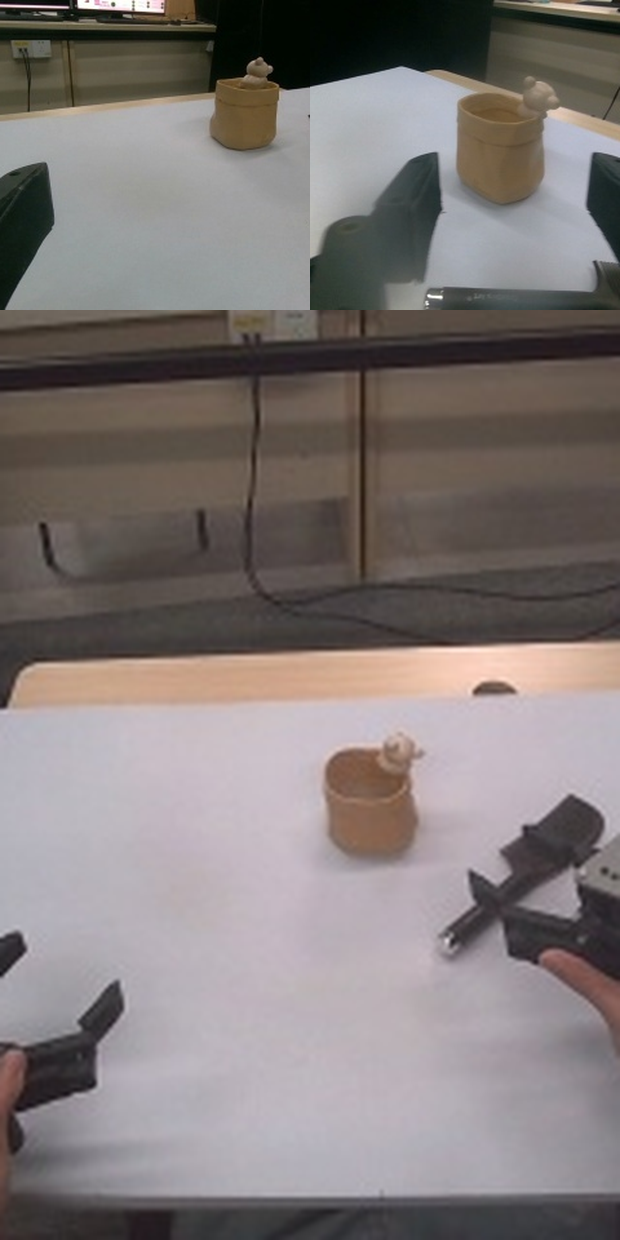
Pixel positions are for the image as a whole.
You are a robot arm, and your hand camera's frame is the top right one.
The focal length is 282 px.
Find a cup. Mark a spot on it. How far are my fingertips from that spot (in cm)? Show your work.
Where the fingertips would meet: at (512, 170), depth ≈ 11.2 cm
Cup: at (499, 152), depth ≈ 22.6 cm
Forward = object depth - fingertip depth = 22.6 - 11.2 = 11.4 cm
Right of the fingertips ≈ -0.2 cm
Down from the fingertips ≈ -0.9 cm
Total distance = sqrt(forward^2 + right^2 + down^2) = sqrt(11.4^2 + (-0.2)^2 + (-0.9)^2) = 11.4 cm
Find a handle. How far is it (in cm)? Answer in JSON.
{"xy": [520, 298], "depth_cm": 16.0}
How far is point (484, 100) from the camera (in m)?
0.27
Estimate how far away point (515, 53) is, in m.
1.67
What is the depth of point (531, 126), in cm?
22.3
